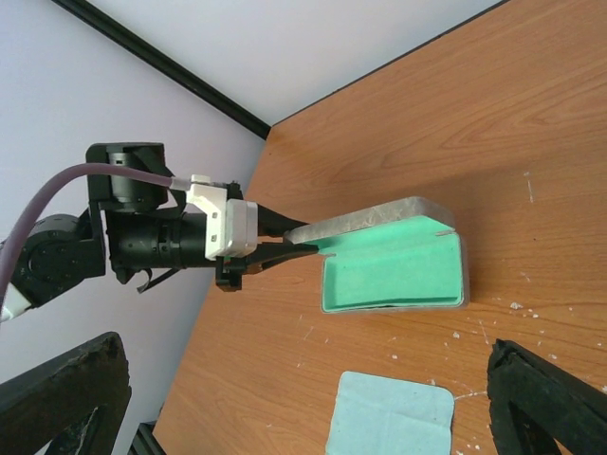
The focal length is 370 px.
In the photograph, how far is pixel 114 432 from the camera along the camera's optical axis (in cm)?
9.2

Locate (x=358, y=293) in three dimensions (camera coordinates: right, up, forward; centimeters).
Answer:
(5.9, -7.2, 39.6)

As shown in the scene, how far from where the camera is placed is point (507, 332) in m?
0.293

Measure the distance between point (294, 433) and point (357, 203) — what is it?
0.976ft

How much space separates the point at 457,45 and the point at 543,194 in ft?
0.905

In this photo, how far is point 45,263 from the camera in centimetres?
31.0

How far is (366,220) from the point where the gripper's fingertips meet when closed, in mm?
225

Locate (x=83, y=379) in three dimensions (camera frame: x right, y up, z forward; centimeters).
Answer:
(-4.7, -3.3, 7.8)

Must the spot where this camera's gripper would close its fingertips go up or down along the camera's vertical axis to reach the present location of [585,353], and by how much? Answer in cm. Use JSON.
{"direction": "down", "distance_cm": 5.4}

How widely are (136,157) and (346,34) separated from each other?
450 mm

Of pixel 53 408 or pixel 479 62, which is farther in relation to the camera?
pixel 479 62

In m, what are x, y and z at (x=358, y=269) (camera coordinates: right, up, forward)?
(0.061, -0.048, 0.406)

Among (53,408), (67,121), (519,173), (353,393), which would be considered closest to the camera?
(53,408)

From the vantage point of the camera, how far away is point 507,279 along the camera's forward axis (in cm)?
31.1

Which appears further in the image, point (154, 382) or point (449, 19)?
point (154, 382)

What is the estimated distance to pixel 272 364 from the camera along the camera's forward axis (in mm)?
507

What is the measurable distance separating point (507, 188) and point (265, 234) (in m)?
0.241

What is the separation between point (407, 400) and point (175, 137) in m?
0.733

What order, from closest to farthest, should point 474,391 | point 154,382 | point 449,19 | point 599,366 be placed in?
point 599,366 < point 474,391 < point 449,19 < point 154,382

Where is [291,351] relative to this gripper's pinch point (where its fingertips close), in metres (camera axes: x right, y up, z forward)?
(-0.017, -0.133, 0.393)

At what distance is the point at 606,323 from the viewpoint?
248 millimetres

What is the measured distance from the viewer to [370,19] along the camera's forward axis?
22.89 inches

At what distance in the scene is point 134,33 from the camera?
784mm

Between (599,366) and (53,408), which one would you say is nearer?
(53,408)

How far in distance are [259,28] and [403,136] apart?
1.192ft

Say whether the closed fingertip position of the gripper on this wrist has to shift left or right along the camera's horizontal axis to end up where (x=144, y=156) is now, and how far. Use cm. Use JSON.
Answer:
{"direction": "left", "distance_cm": 14.5}

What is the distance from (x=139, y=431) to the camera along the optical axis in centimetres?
73.6
